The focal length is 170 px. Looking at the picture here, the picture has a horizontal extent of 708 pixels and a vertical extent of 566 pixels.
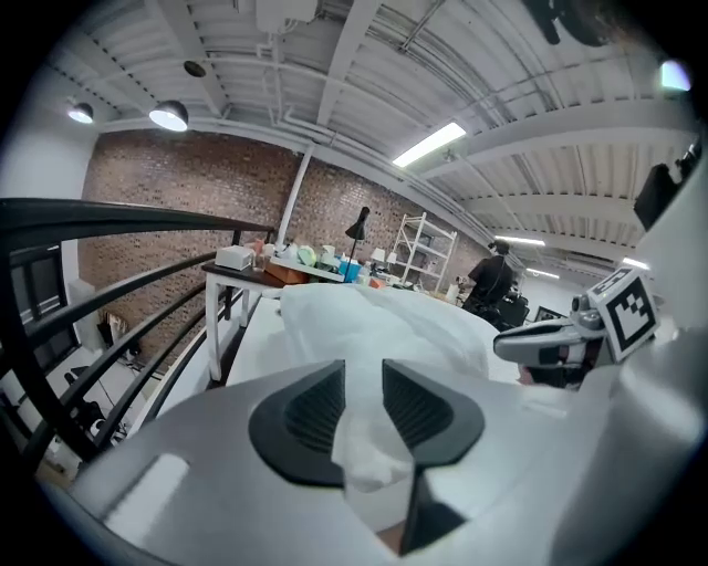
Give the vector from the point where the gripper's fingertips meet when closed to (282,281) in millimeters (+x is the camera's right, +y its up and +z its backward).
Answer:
(-389, 40, -694)

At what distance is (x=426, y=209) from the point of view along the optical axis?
11.211ft

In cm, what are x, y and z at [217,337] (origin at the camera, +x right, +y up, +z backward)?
(-79.6, -33.4, -75.5)

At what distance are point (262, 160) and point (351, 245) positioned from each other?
2179mm

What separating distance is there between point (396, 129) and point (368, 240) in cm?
195.3

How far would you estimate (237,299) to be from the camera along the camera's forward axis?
58.84 inches

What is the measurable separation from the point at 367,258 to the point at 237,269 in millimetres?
2678

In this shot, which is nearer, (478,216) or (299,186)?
(299,186)

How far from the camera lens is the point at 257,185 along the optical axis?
232.6cm

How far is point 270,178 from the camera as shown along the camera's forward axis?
2.37 metres

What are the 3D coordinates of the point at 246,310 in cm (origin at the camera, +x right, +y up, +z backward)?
(-105.6, -29.6, -139.7)

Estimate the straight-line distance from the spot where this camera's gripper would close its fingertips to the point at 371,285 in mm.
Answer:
1001

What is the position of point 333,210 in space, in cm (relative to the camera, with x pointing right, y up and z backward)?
(-43.7, 121.3, -283.7)

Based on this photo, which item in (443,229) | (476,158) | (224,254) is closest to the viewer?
(224,254)

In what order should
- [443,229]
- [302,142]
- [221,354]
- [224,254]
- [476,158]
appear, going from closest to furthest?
[224,254]
[221,354]
[476,158]
[302,142]
[443,229]

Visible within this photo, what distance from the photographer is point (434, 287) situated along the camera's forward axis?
4059mm

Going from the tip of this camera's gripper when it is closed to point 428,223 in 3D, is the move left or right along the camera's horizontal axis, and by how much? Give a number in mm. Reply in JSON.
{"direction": "right", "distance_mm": 1243}

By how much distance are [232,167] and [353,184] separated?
6.996ft

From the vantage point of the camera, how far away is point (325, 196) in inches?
107.63

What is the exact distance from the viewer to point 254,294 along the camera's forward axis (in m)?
1.84

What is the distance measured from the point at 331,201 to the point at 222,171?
1.97m

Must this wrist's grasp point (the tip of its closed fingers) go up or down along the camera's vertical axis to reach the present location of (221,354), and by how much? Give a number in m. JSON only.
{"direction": "down", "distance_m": 0.515}

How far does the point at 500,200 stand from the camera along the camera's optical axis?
2.16 meters

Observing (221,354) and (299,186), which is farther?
(299,186)

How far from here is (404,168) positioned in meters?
2.52

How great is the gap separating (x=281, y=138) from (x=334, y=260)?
282.1 cm

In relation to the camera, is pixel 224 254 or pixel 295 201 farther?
pixel 295 201
